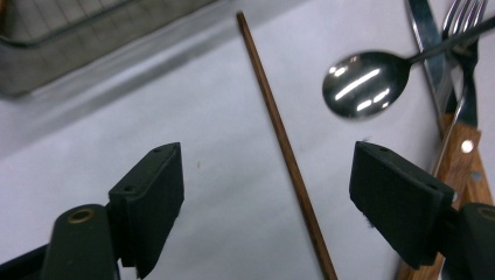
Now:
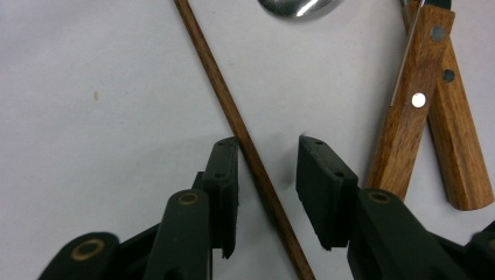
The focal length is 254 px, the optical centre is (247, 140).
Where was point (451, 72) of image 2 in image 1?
[478, 174]
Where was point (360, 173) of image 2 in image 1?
hidden
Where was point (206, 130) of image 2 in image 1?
[278, 199]
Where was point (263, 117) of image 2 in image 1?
[323, 193]
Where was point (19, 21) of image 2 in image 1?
[153, 106]
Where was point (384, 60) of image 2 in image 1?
[421, 156]
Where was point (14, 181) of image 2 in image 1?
hidden
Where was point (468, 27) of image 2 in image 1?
[491, 135]
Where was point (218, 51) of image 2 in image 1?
[293, 139]
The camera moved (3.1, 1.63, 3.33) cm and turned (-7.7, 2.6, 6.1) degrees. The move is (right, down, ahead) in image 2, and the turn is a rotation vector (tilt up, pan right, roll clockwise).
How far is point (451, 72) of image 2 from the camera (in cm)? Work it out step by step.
Match in image 1: (478, 174)
Lens distortion: small
With the camera's turn undone = (478, 174) rotated by (7.7, -2.6, -6.1) degrees = (458, 116)
Disparity in y = 116 − 72 = 44 px
Pixels from centre = 116 − 140 = -24 px
Depth = (focal length × move down − pixels from centre × move ahead) / disparity = (254 × 1.63 − (-24) × 3.33) / 44 = (414.02 − (-79.92)) / 44 = 493.94 / 44 = 11.2 cm
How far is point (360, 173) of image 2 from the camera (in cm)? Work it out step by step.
Match in image 1: hidden, so can't triangulate
Depth by eye ≈ 11.8 cm
